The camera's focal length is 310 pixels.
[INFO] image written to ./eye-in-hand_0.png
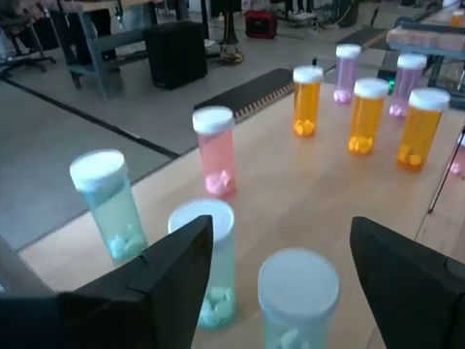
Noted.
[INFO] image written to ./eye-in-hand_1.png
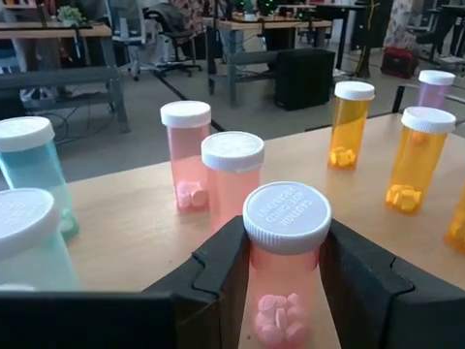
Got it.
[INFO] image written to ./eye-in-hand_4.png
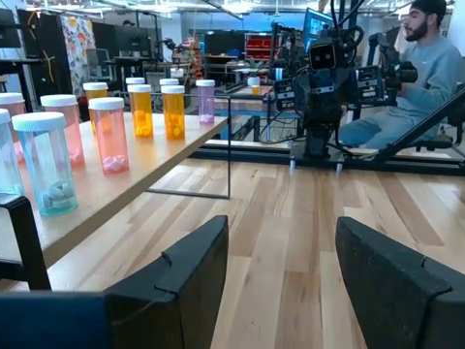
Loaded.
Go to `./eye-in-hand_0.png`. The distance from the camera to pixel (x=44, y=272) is 0.19 metres.
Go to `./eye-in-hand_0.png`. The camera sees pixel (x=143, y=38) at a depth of 3.12 metres.
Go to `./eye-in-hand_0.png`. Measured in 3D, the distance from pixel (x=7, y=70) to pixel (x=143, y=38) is 1.75 metres.
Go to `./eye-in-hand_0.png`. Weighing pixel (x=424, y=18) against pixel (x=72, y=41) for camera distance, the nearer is pixel (x=424, y=18).
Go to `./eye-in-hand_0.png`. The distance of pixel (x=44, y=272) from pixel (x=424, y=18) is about 1.96 metres.
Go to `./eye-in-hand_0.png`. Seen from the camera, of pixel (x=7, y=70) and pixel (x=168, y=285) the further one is pixel (x=7, y=70).
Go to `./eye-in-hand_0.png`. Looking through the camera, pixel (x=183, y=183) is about 0.25 metres away.
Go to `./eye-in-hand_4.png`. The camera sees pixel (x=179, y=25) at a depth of 4.79 metres.
